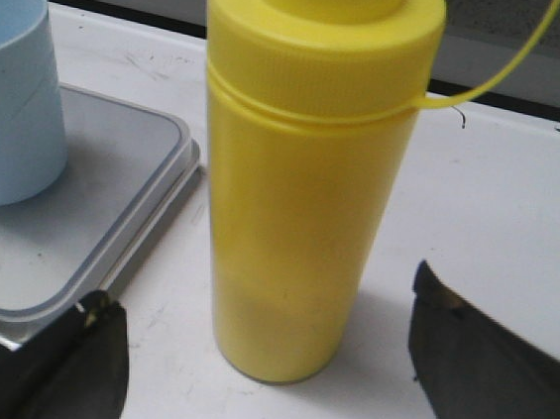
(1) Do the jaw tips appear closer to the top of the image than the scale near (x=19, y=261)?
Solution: No.
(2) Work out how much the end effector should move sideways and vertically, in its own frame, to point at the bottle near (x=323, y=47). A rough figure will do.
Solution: It's 12 millimeters right and 62 millimeters up.
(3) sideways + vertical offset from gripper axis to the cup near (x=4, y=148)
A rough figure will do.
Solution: Approximately 109 millimeters left and 15 millimeters up.
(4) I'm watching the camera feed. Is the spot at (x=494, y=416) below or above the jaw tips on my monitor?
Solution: The spot at (x=494, y=416) appears below the jaw tips in the picture.
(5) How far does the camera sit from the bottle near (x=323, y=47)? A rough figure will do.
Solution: Maybe 109 millimeters.
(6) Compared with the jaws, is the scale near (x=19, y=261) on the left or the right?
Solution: For the scale near (x=19, y=261), it's left.
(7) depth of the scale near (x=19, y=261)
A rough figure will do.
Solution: About 215 millimeters from the camera.
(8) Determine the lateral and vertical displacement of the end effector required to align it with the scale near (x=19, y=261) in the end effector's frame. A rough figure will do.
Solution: You'd move 107 millimeters left and 34 millimeters down.
